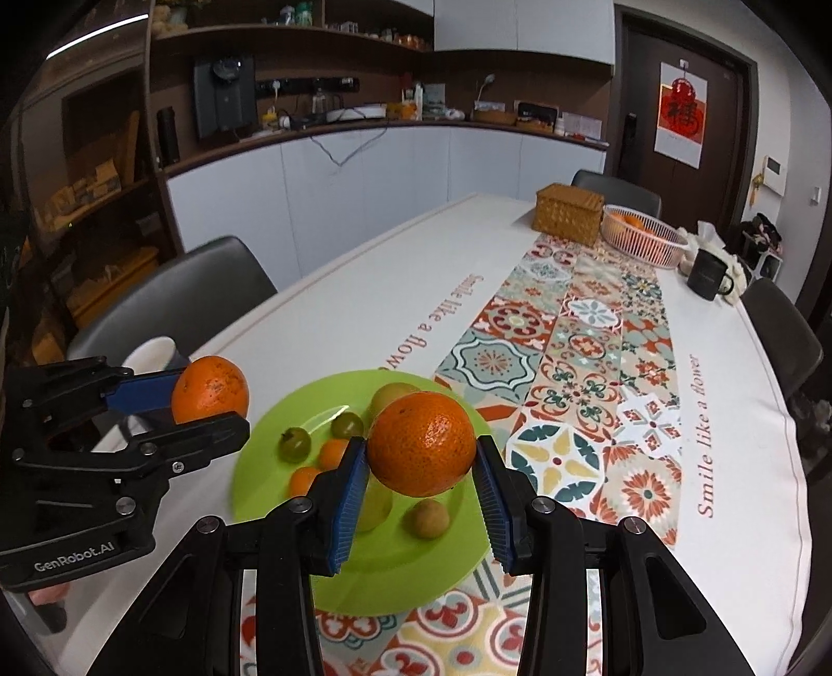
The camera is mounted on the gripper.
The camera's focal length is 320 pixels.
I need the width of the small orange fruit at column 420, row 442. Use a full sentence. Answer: For the small orange fruit at column 420, row 442, the width is 39 millimeters.
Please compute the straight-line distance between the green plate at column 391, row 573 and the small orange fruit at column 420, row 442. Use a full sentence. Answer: The green plate at column 391, row 573 and the small orange fruit at column 420, row 442 sit about 141 millimeters from each other.
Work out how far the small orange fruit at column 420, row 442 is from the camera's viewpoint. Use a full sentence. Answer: Relative to the camera, the small orange fruit at column 420, row 442 sits at a depth of 104 millimeters.
